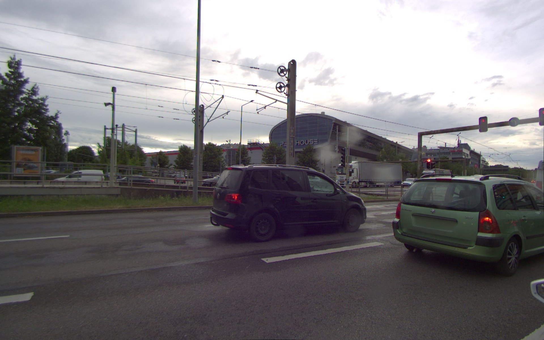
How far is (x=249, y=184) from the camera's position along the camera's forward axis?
5.96 metres

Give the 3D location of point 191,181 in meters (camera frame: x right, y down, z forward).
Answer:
(-3.45, 0.37, 11.73)

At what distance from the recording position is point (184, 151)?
77763 millimetres

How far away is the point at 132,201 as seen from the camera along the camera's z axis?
10542mm

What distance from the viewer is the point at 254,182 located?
20.0ft

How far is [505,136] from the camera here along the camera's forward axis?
19041 millimetres

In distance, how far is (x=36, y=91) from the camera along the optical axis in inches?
1139

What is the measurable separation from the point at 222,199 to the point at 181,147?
76.8m

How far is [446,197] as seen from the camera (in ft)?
14.9

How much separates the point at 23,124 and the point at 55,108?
140 inches

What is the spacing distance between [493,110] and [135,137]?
148 ft

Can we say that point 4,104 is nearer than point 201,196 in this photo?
No

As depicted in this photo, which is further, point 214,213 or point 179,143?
point 179,143

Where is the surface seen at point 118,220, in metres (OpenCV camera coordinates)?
(-4.37, 1.31, 7.82)

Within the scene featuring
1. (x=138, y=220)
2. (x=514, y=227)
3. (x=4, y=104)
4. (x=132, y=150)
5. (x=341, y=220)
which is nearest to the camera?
(x=514, y=227)

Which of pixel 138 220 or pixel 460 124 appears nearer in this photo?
pixel 138 220

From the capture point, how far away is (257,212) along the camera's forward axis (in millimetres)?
6091

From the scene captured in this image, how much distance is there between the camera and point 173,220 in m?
8.06

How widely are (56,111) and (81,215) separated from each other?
2819 centimetres

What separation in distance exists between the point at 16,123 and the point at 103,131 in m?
13.4

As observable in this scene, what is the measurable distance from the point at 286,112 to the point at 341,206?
28.9 feet

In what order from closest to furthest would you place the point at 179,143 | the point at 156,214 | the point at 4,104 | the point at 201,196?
the point at 201,196 → the point at 156,214 → the point at 4,104 → the point at 179,143

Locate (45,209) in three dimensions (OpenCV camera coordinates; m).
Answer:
(-6.99, 1.11, 8.53)
